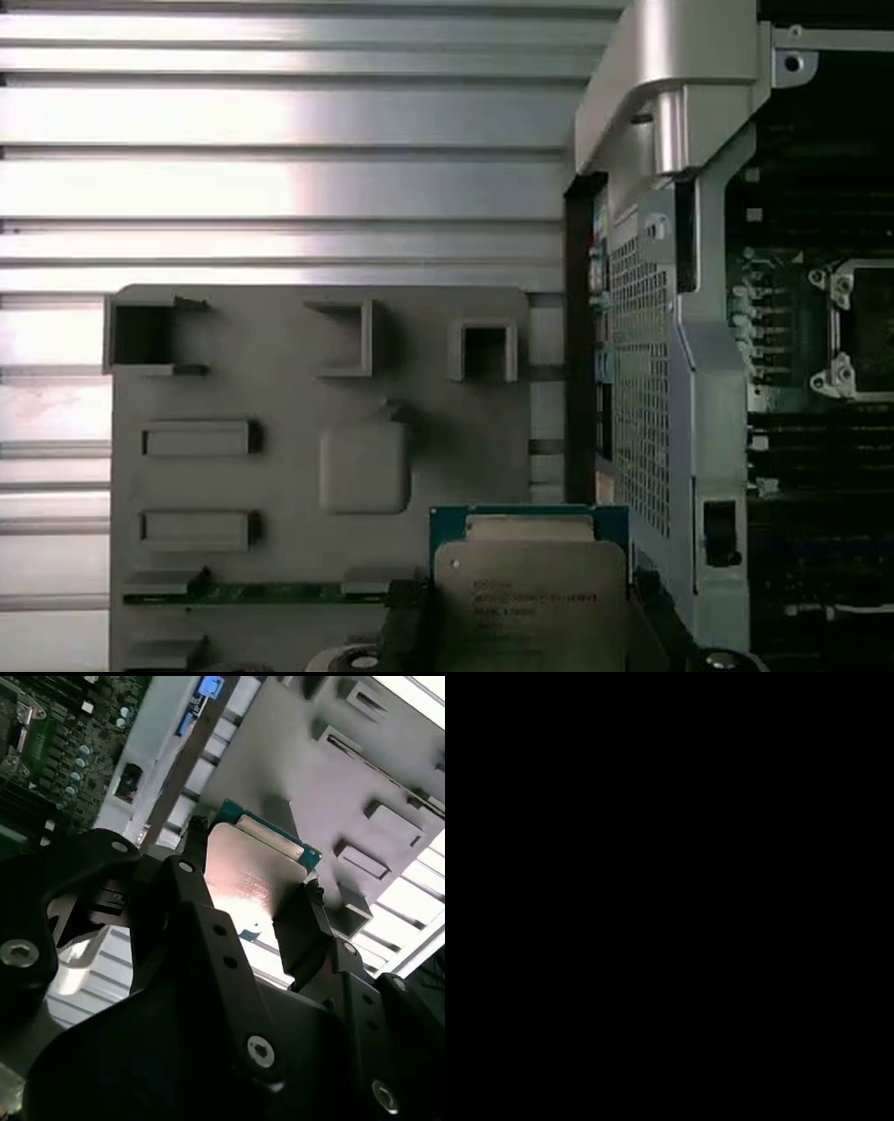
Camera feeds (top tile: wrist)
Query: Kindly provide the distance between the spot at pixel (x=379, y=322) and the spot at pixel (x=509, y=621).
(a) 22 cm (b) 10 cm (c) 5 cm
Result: a
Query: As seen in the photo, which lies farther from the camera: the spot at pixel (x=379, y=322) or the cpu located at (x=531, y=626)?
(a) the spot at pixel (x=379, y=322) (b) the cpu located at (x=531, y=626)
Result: a
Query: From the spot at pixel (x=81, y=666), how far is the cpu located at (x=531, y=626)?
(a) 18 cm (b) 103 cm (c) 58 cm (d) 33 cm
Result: d
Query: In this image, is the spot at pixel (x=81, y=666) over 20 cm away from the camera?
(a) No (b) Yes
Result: b
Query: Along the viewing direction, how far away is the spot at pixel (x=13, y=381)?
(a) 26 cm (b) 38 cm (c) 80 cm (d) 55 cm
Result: b
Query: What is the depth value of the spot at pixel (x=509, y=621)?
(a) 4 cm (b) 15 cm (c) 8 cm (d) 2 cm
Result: b
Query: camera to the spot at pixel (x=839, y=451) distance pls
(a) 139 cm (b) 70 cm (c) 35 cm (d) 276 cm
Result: c
